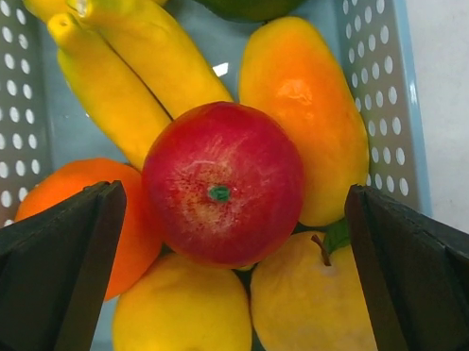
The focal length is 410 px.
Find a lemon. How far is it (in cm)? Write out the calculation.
Pixel: (182, 315)
Endpoints: (116, 309), (248, 309)
Size in pixels = 248 - 116 = 132 px
Real size: about 6.6 cm
Depth = focal length * real size / size in pixels = 410 * 6.6 / 132 = 20.5 cm
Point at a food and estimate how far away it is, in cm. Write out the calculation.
Pixel: (223, 168)
Endpoints: (190, 110), (261, 258)
Size in pixels = sqrt((261 - 190)^2 + (258 - 110)^2) = 164 px
Real size: about 6.9 cm
Depth = focal length * real size / size in pixels = 410 * 6.9 / 164 = 17.2 cm
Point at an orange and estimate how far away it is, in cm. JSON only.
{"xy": [81, 173], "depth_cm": 19.9}
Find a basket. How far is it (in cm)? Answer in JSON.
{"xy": [20, 126], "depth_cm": 22.7}
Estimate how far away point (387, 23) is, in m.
0.194
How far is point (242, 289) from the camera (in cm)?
22.3
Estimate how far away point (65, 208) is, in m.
0.110
